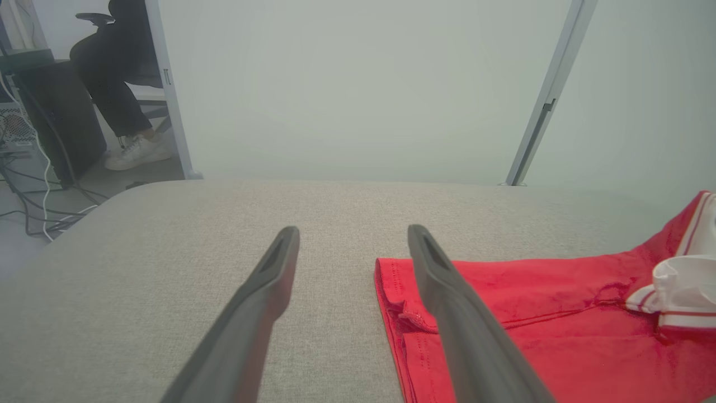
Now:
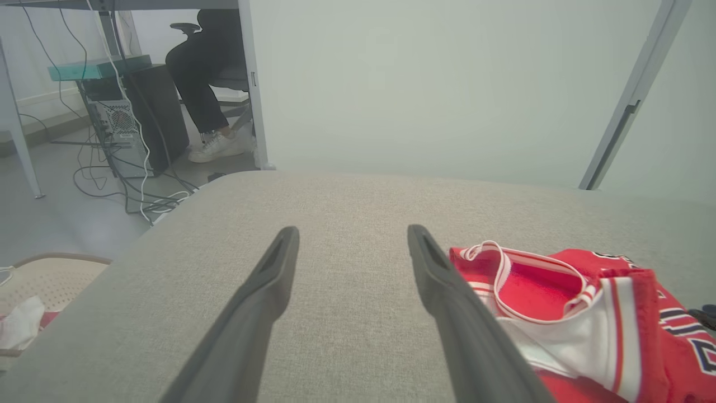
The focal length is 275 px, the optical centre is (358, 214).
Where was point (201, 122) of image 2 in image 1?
[118, 125]
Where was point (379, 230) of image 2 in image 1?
[300, 246]
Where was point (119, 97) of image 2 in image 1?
[9, 99]
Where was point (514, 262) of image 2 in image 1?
hidden
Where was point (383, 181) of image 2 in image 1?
[311, 188]
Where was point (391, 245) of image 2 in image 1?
[312, 262]
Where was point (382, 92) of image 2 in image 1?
[312, 91]
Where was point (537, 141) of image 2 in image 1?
[467, 140]
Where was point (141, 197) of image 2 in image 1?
[44, 215]
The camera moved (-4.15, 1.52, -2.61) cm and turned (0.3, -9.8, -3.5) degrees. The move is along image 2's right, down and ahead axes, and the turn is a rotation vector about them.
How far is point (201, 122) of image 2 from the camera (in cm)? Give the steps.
Match in image 1: (118, 125)
Lens distortion: too large to triangulate
Estimated depth ≈ 153.7 cm
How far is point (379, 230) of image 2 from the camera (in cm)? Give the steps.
Match in image 1: (300, 246)
Lens distortion: small
Corrected for the turn = (300, 246) rotated by (-0.3, 9.8, 3.5) degrees = (346, 245)
Parallax in x = 346 − 379 = -33 px
Pixels from centre = 346 − 358 = -12 px
Depth = (focal length × move right − pixels from centre × move ahead) ÷ parallax = (275 × (-4.15) − (-12) × (-2.61)) ÷ (-33) = (-1141.25 − 31.32) ÷ (-33) = -1172.57 ÷ (-33) = 35.5 cm
